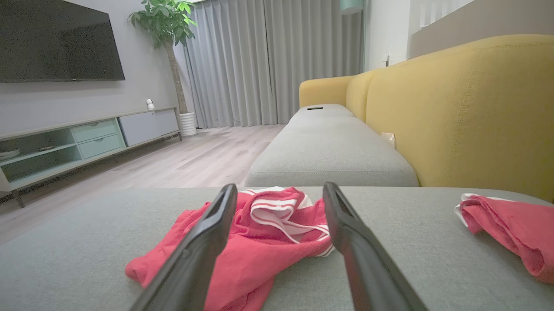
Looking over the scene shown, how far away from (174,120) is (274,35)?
208.3 cm

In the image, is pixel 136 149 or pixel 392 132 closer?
pixel 392 132

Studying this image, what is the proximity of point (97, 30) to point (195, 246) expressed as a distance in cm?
318.8

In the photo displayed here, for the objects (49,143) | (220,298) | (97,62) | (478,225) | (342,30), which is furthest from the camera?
(342,30)

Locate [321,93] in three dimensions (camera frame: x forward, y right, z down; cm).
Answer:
(278.8, 58.0, -104.9)

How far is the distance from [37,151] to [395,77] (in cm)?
249.9

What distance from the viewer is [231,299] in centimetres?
19.5

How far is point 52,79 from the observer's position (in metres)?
1.789

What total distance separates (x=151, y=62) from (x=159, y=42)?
1.002 ft

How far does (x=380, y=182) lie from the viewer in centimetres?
64.6

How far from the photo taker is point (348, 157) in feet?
2.345

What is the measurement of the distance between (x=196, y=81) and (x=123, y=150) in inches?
87.53

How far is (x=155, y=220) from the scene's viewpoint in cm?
39.5

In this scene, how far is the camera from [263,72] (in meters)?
3.650

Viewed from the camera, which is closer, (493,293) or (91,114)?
(493,293)

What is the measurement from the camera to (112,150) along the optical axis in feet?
6.911

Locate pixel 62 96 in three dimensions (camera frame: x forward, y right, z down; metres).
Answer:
(1.969, -2.077, -0.742)

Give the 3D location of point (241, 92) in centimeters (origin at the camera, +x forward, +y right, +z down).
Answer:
(382.5, -64.1, -145.5)

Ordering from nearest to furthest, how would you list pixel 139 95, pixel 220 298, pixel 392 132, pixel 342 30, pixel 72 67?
pixel 220 298, pixel 392 132, pixel 72 67, pixel 139 95, pixel 342 30

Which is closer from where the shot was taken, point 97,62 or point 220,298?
point 220,298

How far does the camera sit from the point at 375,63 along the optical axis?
2549 mm

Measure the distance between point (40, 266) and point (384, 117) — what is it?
125.9 cm

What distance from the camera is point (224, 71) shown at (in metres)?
3.752
